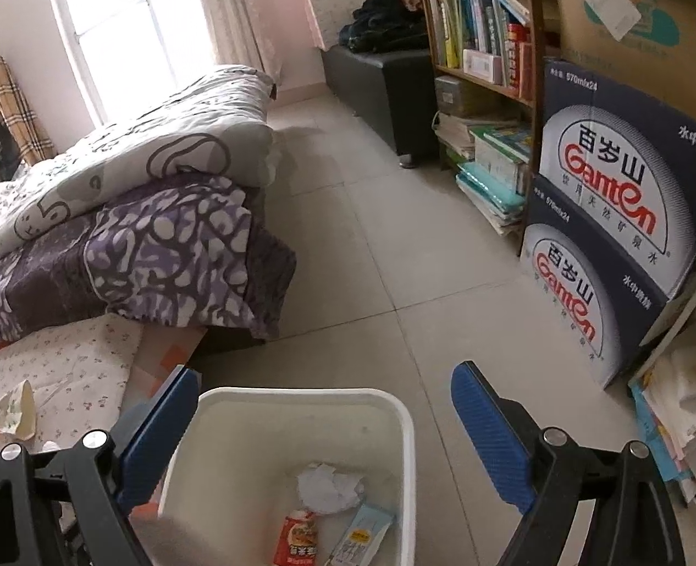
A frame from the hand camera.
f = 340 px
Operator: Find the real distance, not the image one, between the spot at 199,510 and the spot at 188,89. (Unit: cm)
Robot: Best guess: 158.9cm.
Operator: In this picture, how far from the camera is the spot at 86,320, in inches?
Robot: About 17.5in from the camera.
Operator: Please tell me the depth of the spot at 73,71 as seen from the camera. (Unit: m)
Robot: Around 1.538m.
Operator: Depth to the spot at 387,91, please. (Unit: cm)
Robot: 91.0cm or so.
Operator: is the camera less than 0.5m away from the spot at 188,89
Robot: No
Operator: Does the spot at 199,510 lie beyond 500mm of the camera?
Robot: No
